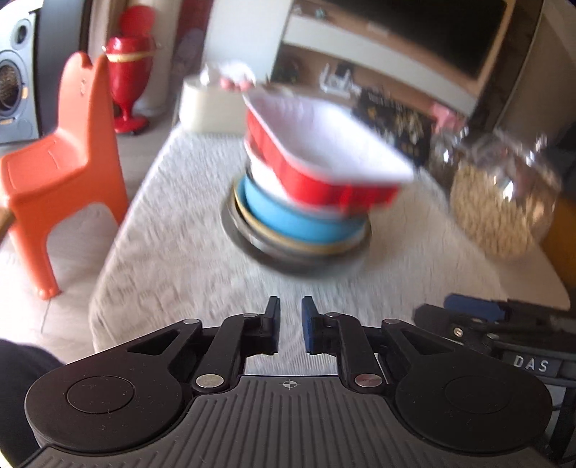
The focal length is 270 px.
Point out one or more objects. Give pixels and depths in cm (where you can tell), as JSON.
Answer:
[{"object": "cream tissue box", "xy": [209, 108], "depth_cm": 46.2}, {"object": "orange chair", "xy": [61, 169], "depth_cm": 48.4}, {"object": "blue bowl", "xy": [299, 223], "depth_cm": 24.3}, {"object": "dark bowl", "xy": [299, 259], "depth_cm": 25.2}, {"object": "lace tablecloth", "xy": [173, 252]}]

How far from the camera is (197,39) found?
4.505 ft

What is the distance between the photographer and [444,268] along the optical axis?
40.3cm

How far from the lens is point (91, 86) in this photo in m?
0.402

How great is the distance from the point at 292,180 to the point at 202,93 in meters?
0.386

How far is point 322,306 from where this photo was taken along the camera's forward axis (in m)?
0.293

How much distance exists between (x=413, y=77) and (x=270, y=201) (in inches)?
79.59

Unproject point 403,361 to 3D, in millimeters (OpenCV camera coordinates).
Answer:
(34, 37, 69)

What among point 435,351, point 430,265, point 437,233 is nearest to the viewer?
point 435,351

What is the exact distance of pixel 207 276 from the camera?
0.281 m

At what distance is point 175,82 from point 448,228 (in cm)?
183.2

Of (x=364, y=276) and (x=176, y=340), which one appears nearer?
(x=176, y=340)

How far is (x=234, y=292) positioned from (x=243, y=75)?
44.9 centimetres

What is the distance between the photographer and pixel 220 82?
0.439 metres

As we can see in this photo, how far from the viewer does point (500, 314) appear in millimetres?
165

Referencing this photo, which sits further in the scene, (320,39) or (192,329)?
(320,39)

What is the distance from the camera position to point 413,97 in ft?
6.372

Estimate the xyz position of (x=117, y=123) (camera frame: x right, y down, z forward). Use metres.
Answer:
(-0.939, -0.626, 1.158)
